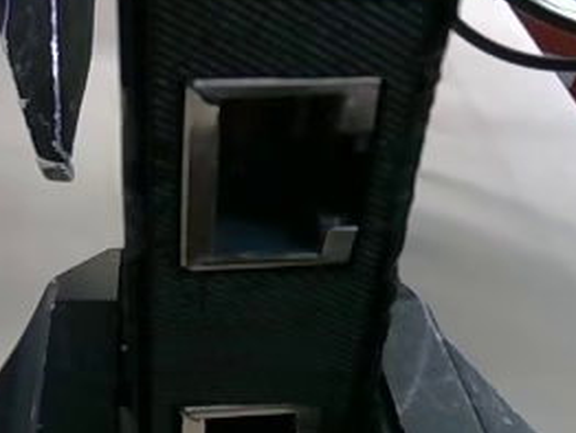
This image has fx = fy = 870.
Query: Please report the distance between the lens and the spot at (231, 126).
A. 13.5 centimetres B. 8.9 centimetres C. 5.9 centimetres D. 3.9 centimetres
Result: C
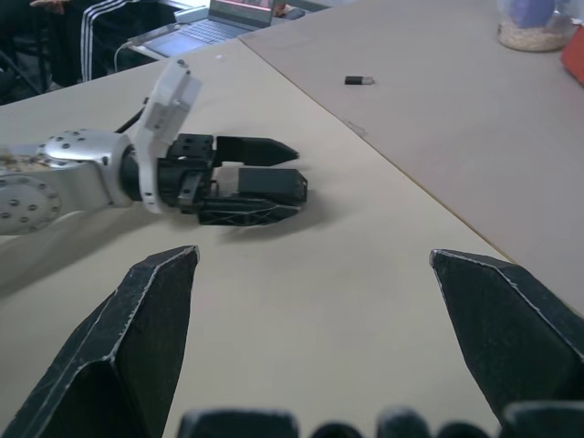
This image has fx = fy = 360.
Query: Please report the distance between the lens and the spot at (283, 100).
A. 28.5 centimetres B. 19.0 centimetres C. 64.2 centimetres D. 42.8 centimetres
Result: D
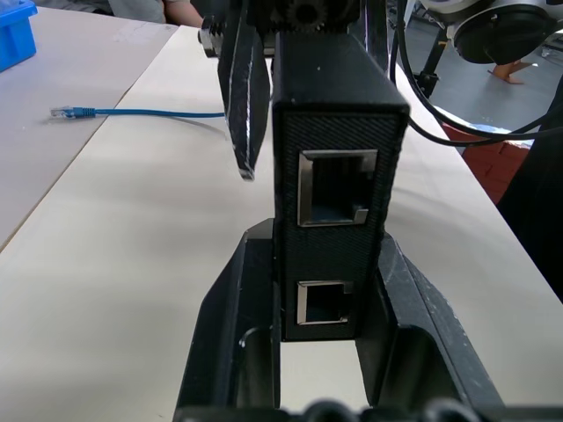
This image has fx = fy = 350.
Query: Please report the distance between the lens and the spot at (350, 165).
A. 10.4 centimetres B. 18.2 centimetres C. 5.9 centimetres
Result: C
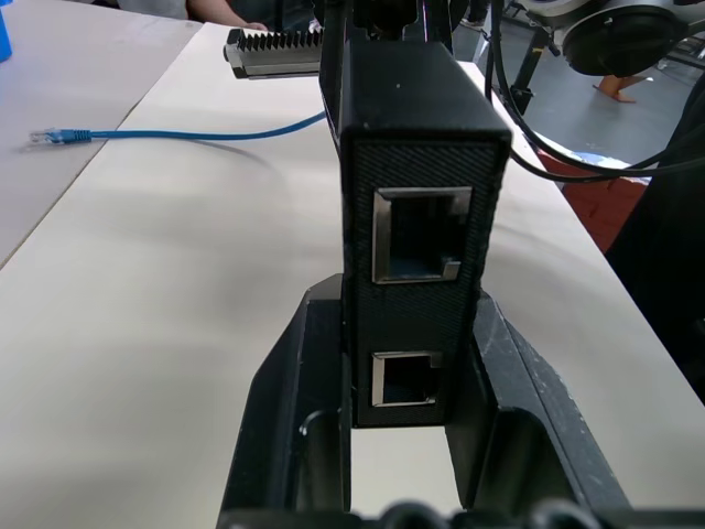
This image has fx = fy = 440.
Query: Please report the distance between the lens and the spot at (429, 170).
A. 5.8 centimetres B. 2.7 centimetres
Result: A
